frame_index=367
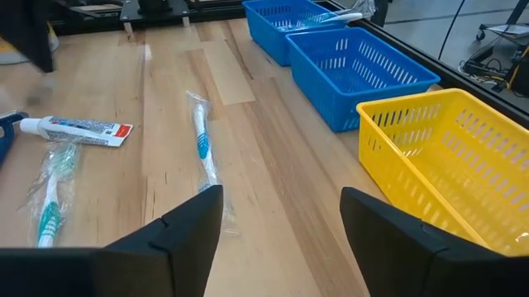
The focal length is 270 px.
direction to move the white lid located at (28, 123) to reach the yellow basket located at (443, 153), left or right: right
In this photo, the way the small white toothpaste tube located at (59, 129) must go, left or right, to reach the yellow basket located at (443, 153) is right.
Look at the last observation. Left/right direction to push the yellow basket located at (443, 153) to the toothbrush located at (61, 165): left.
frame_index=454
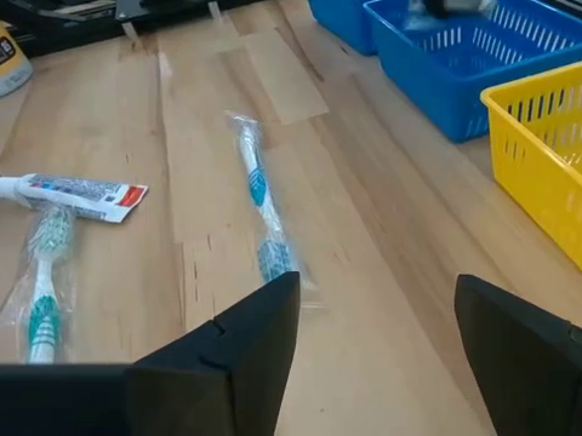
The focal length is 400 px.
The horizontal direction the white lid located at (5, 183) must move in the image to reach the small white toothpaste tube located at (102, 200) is right.
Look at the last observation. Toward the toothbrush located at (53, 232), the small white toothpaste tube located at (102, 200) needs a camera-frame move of 1.7 centimetres to the left, 2.1 centimetres down and 2.2 centimetres back.
